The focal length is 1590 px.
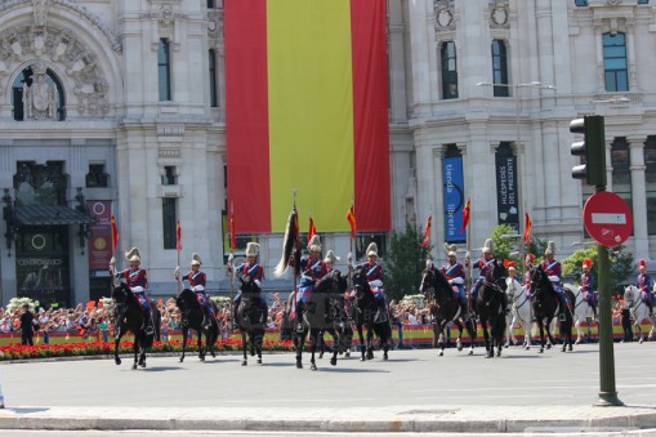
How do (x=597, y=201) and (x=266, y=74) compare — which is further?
(x=266, y=74)

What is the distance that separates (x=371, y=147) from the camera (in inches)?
3090

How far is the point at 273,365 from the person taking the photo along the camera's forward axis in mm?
38278

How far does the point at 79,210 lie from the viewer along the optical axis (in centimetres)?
7541

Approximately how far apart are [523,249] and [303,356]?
73.5 feet

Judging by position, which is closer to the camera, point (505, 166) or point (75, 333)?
point (75, 333)

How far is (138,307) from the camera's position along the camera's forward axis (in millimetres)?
38125

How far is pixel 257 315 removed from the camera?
126 feet

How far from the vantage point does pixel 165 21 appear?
7695 cm

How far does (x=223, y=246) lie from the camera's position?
78851 mm

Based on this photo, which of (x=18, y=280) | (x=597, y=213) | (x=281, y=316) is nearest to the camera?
(x=597, y=213)

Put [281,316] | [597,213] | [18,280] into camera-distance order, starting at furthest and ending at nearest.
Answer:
[18,280] → [281,316] → [597,213]

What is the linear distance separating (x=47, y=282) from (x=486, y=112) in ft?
74.6

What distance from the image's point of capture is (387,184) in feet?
260

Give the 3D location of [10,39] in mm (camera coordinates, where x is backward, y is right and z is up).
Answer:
(-76165, -15172, 8572)

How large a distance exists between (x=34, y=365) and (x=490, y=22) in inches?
1657

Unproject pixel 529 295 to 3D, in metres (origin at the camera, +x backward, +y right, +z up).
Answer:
(-42.84, 5.41, -2.08)

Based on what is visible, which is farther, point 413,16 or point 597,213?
point 413,16

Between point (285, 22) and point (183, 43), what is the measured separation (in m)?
5.08

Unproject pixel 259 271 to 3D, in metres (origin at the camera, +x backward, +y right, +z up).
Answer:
(-37.45, -1.61, -1.24)

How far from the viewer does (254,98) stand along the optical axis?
77.4 meters

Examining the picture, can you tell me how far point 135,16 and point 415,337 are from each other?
30.3 meters

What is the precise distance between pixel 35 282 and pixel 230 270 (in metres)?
33.2
